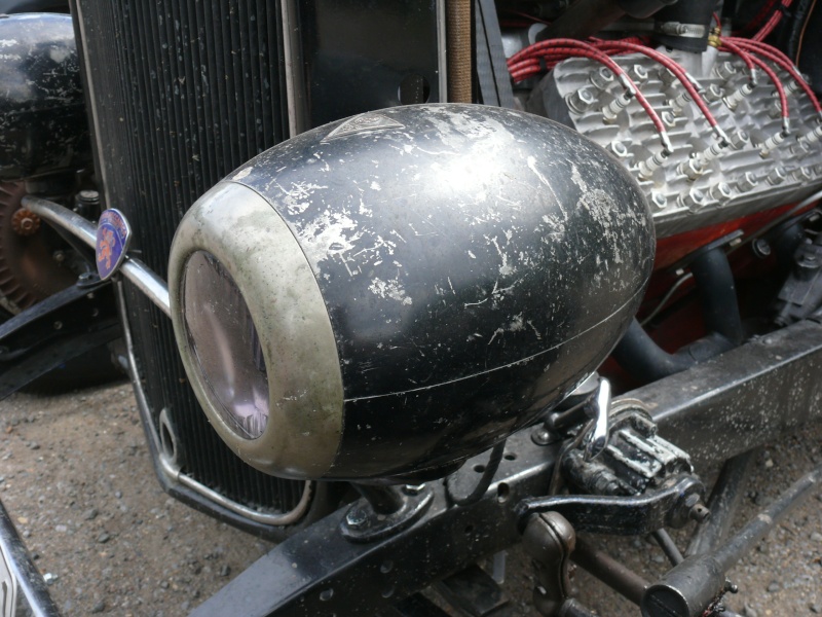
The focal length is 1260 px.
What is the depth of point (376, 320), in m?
0.86
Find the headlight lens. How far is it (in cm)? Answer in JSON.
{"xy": [226, 346], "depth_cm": 94.2}
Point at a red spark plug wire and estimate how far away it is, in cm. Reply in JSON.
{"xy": [676, 73], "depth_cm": 150.0}
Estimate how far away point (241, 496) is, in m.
1.46
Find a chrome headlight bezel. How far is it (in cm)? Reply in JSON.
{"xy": [275, 326], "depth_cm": 85.3}
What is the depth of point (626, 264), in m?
0.97
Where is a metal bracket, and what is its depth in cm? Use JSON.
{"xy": [624, 508], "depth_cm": 111.5}
